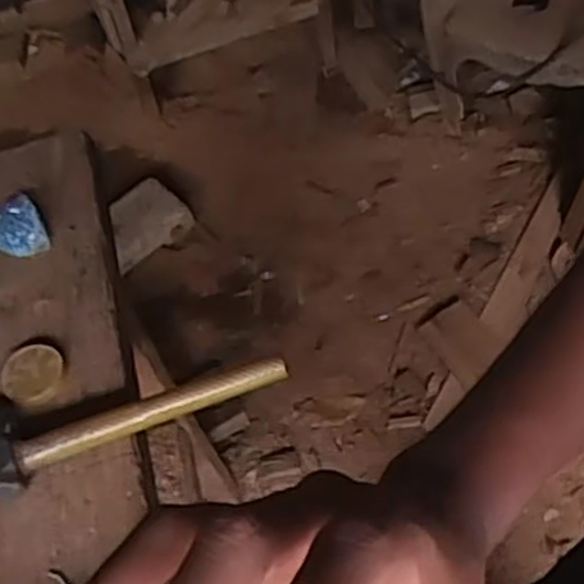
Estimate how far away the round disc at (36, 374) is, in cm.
79.8
